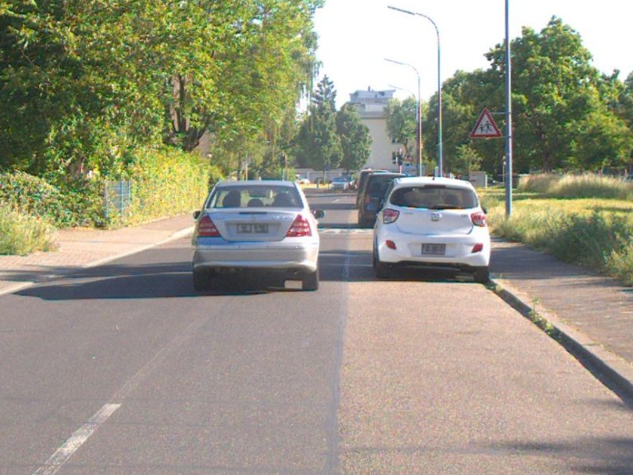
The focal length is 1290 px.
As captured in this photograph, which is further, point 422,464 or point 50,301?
point 50,301

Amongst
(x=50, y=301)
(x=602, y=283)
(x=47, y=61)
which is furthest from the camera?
(x=47, y=61)

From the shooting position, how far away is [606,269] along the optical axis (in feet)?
66.0

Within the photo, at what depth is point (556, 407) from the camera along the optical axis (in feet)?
29.7

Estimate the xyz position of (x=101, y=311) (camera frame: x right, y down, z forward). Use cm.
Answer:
(-255, 85, 1526)

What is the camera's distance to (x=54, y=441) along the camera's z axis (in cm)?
764

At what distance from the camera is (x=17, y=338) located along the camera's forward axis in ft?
41.4

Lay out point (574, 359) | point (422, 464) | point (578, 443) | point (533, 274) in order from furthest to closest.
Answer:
point (533, 274)
point (574, 359)
point (578, 443)
point (422, 464)

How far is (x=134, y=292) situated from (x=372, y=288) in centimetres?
334

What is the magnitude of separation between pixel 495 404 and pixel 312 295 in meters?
8.08

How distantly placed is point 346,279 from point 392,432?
12240mm

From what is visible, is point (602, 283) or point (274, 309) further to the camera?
point (602, 283)

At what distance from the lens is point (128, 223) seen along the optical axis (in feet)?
132

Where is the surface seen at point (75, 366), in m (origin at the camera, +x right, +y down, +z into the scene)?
(-2.02, 1.04, 10.79)

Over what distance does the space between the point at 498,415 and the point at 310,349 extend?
3.27 meters

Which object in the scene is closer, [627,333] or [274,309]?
[627,333]

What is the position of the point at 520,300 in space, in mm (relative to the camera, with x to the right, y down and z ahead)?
(2488, 732, 16476)

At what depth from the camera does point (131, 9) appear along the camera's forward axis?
3410cm

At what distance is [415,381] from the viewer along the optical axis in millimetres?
9955

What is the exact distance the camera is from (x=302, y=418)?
27.7 feet

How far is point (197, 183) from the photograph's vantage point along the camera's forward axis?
2279 inches

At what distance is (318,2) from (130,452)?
5373 centimetres

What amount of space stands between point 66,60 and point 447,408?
2496cm
